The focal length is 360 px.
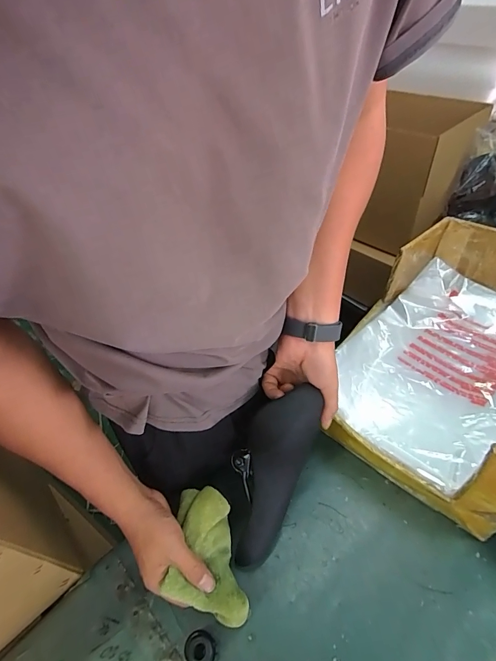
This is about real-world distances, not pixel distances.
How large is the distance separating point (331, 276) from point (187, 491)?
35.4cm

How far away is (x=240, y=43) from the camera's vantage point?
7.03 inches

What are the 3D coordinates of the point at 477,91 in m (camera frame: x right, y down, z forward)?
(0.774, -0.806, 1.234)

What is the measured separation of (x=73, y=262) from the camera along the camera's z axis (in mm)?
195

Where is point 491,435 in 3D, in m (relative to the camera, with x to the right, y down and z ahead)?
(0.355, 0.154, 0.527)

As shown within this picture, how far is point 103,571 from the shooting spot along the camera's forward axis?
0.521 metres

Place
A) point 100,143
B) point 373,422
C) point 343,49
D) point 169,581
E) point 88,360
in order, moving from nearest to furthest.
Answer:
point 100,143 < point 343,49 < point 88,360 < point 169,581 < point 373,422

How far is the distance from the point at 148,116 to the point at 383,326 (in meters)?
0.612

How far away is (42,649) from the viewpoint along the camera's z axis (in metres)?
0.467

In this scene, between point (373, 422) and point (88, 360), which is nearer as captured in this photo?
point (88, 360)

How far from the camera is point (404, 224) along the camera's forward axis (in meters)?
1.012

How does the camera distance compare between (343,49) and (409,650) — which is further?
(409,650)

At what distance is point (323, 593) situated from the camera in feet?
1.610

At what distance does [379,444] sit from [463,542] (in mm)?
168

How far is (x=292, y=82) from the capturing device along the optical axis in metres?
0.206

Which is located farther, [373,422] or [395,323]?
[395,323]

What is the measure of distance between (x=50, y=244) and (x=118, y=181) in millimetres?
47

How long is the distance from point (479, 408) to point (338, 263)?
358 millimetres

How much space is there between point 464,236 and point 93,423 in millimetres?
689

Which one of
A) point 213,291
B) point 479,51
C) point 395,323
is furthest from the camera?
point 479,51

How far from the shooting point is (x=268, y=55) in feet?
0.619

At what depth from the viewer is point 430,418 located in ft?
1.887

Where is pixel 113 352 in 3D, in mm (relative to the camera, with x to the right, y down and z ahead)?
(-127, 21, 338)
